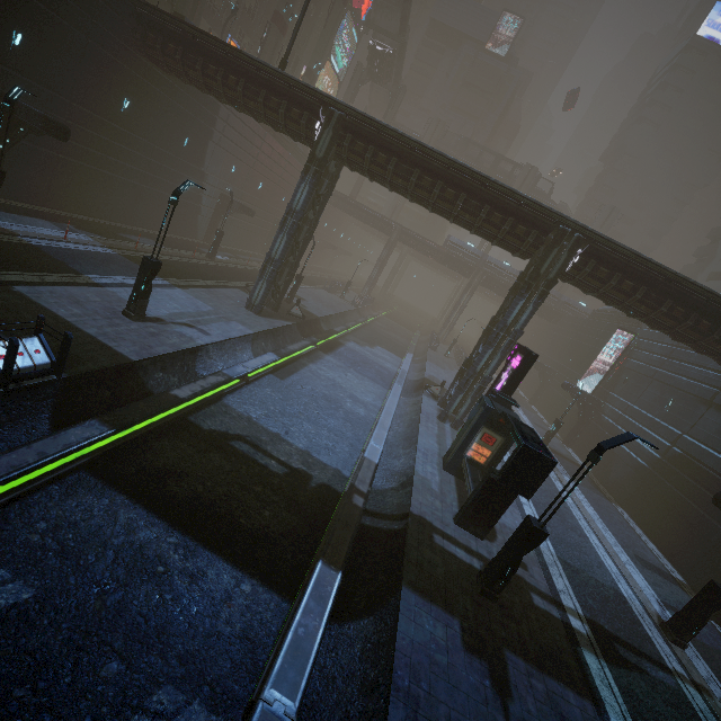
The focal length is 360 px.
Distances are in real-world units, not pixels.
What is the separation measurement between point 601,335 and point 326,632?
133 feet

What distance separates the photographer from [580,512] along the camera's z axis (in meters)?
19.1

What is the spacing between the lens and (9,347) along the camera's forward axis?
776 cm

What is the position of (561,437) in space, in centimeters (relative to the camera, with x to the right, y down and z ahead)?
(1928, 740, 3456)

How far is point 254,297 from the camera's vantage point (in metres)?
22.0

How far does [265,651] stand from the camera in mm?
6977

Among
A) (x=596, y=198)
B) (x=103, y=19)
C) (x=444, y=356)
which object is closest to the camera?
(x=103, y=19)

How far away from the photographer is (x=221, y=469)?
10.7 metres

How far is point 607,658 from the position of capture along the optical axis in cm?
986

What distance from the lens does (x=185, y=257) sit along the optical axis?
26.3 metres

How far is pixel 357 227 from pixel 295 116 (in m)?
57.4

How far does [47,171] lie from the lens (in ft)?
66.2

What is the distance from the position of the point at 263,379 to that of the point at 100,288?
760cm

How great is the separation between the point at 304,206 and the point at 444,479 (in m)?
16.1

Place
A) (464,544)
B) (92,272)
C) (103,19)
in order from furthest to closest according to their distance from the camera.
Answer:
(103,19) > (92,272) > (464,544)

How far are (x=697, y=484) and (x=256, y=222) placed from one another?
1733 inches

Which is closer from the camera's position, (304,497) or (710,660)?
(304,497)

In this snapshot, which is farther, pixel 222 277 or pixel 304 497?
pixel 222 277

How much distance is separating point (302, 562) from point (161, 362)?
8329 mm

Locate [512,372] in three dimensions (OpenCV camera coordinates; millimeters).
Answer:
(6961, 543, 16562)

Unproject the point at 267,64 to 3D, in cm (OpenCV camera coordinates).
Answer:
(-465, -1479, 1803)

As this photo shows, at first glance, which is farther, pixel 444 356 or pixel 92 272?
pixel 444 356

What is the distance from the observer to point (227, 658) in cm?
657
